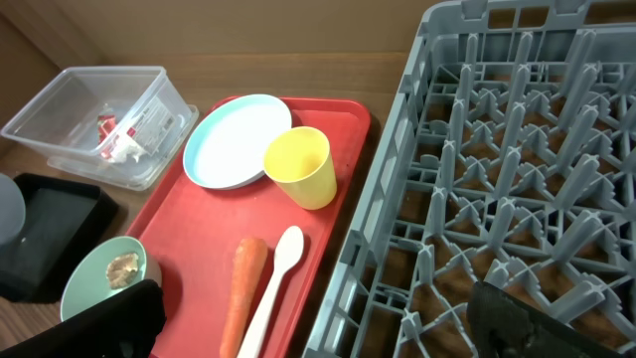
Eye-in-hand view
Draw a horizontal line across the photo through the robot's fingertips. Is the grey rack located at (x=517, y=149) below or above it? above
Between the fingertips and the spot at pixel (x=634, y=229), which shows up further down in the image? the fingertips
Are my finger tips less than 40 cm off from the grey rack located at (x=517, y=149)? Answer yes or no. yes
